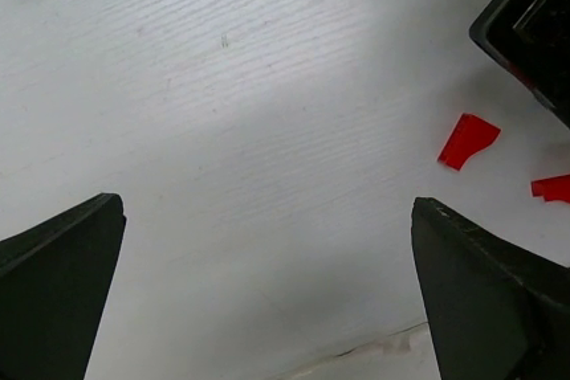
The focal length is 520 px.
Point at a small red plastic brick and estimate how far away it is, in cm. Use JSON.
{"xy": [473, 134], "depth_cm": 29.0}
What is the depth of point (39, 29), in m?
0.30
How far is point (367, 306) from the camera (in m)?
0.32
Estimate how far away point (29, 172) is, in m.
0.31
